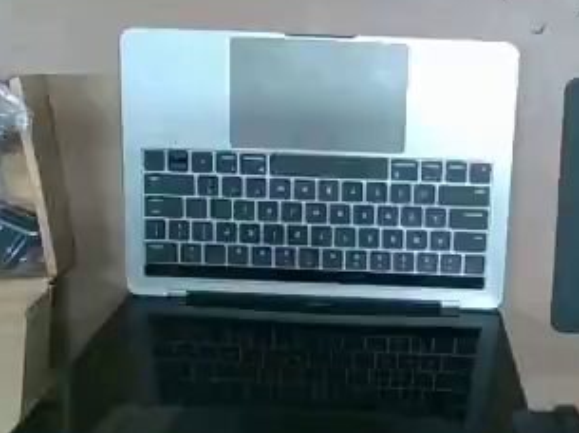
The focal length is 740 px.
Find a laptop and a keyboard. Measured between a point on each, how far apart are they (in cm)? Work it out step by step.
Laptop: at (317, 181), depth ≈ 57.8 cm
Keyboard: at (342, 219), depth ≈ 58.4 cm
Offset across the image ≈ 3.6 cm
Depth offset = 58.4 − 57.8 = 0.6 cm
Straight-line distance = √(offset across the image² + depth offset²) = √(3.6² + 0.6²) = 3.6 cm
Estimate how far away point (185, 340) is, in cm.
53.1
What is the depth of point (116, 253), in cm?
59.5
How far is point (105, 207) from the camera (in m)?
0.589
